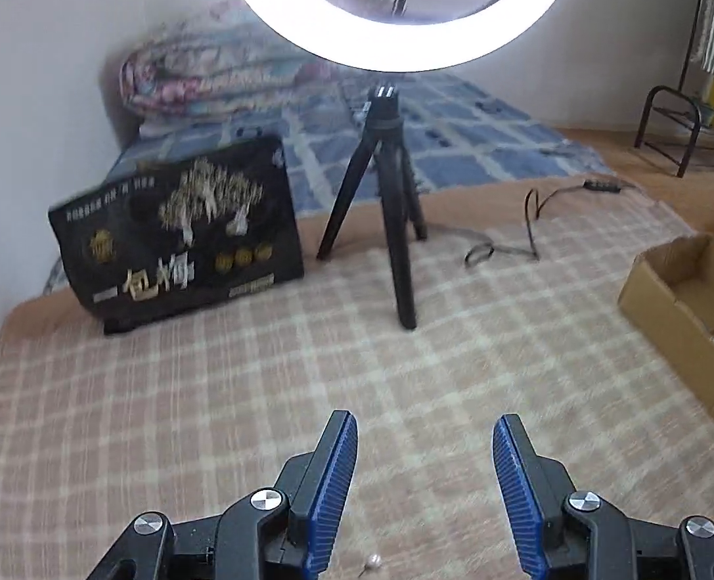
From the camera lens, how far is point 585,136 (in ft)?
5.443

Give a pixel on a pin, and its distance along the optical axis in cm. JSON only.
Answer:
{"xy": [372, 561], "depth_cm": 20.6}

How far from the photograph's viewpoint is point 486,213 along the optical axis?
1.595 ft

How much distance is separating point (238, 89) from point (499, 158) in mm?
654

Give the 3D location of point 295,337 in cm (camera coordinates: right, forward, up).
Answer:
(-5.5, 35.3, -4.1)

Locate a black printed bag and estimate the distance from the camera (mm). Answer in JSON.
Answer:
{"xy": [178, 242], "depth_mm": 349}

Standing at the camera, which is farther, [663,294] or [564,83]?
[564,83]

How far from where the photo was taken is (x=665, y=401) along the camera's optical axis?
0.262 metres

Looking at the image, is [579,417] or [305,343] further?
[305,343]

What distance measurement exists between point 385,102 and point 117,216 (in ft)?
0.829

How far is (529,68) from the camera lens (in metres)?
1.496

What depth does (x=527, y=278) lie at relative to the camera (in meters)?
0.392

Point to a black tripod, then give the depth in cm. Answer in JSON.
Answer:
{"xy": [395, 235], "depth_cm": 34.1}

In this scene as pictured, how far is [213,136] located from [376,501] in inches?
32.96

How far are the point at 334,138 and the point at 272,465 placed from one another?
0.651 m

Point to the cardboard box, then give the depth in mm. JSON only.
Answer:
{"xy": [671, 307], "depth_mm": 271}

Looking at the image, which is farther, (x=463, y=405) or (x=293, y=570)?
(x=463, y=405)

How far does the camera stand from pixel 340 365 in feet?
1.075

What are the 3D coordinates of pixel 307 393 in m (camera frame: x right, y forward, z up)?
(-0.040, 0.308, -0.079)

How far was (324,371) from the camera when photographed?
12.74 inches

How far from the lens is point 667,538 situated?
50 mm
